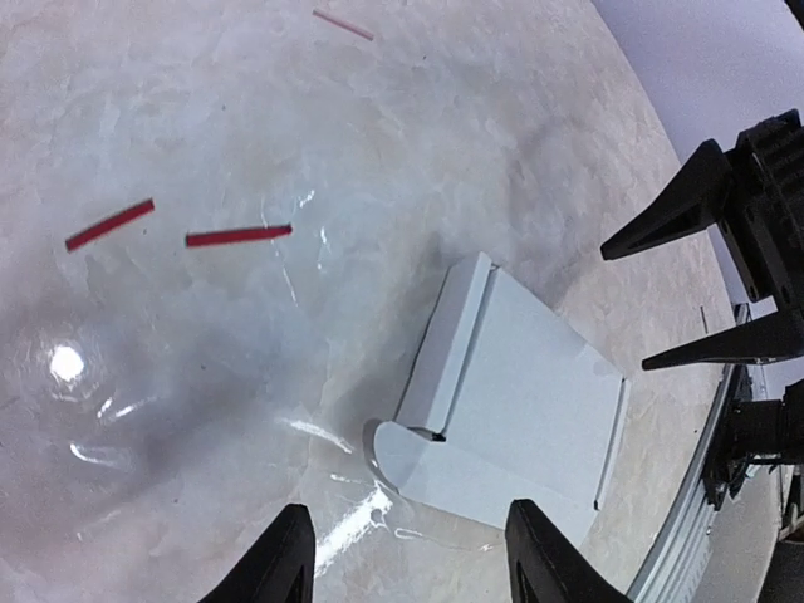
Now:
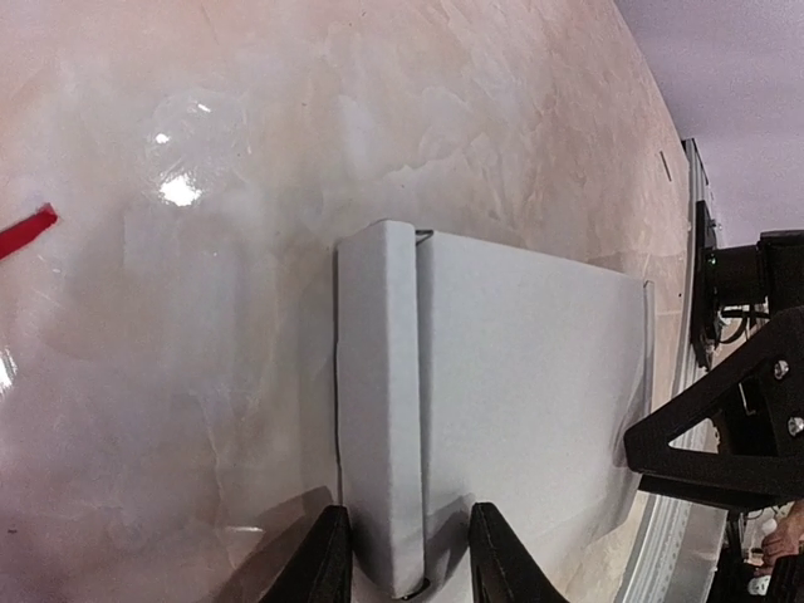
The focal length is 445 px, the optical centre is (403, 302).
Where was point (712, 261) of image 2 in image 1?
[738, 411]
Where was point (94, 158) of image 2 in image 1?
[312, 211]
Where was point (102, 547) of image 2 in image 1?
[245, 400]
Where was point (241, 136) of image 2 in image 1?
[386, 225]
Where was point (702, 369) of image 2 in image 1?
[710, 507]
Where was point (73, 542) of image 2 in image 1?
[231, 390]
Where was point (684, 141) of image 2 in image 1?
[737, 304]
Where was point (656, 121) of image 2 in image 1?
[703, 280]
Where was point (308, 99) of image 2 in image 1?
[424, 215]
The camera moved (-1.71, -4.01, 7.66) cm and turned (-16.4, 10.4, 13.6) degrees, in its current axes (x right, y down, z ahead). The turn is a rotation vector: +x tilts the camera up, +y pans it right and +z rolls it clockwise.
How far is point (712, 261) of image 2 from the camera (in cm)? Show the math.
In image 1: (738, 411)
Lens distortion: too large to triangulate
Estimated depth: about 38.0 cm
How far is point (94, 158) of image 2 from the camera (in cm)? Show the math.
In image 1: (312, 211)
Lens distortion: too large to triangulate
Estimated depth: about 7.1 cm
